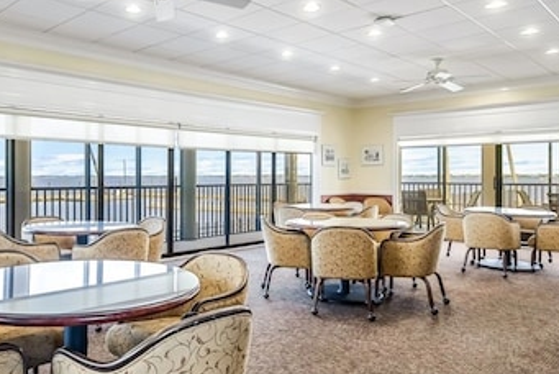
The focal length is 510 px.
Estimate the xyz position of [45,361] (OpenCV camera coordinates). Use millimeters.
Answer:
(-1181, 880, 2416)

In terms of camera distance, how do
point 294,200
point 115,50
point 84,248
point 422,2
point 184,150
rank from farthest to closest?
1. point 294,200
2. point 184,150
3. point 115,50
4. point 422,2
5. point 84,248

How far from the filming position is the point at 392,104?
1048cm

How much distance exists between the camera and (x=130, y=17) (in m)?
4.97

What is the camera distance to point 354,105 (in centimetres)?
1093

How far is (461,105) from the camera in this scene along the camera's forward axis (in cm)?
970

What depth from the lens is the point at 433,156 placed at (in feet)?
34.8

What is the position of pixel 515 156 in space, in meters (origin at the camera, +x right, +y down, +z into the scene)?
(4.20, -0.56, 9.97)

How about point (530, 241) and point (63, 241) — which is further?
point (530, 241)

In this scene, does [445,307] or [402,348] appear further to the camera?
[445,307]

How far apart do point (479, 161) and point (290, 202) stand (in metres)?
3.59

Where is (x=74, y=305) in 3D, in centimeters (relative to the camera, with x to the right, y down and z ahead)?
(-81, 47, 192)

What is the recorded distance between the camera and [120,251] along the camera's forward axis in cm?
405

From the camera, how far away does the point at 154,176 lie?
776 centimetres

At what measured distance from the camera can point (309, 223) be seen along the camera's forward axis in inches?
219

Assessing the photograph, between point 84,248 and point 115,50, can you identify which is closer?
point 84,248

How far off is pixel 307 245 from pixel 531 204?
5.99 meters

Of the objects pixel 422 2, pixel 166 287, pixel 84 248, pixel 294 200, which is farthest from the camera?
pixel 294 200

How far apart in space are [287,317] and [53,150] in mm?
3833

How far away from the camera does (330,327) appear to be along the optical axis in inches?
171

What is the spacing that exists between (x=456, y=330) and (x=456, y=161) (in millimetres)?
6645

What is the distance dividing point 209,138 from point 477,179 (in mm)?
5514

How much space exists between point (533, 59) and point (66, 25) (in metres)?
6.19
